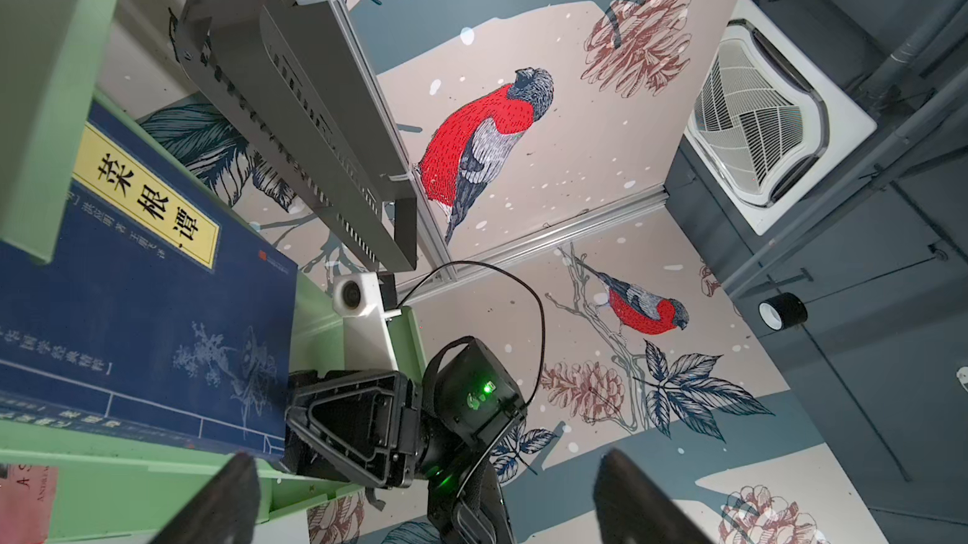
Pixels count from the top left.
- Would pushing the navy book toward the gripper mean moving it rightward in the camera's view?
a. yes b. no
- a. yes
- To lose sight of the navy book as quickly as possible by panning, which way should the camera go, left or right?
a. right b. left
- a. right
